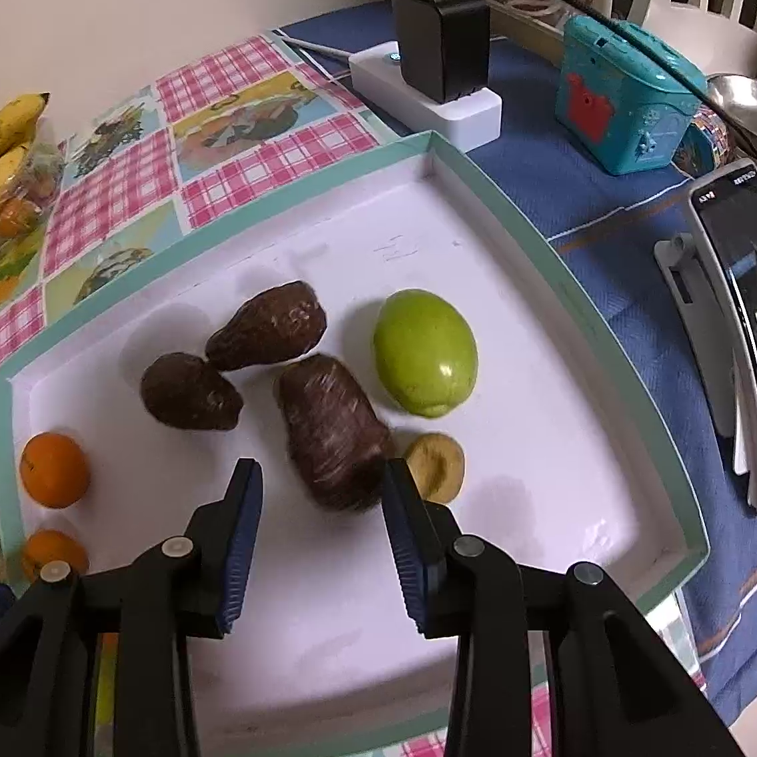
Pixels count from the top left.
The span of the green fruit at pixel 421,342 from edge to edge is 1.4 inches.
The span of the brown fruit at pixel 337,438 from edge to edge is 1.2 inches.
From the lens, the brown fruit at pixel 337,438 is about 4.8 inches away.
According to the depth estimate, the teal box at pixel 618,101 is 5.5 inches from the camera.
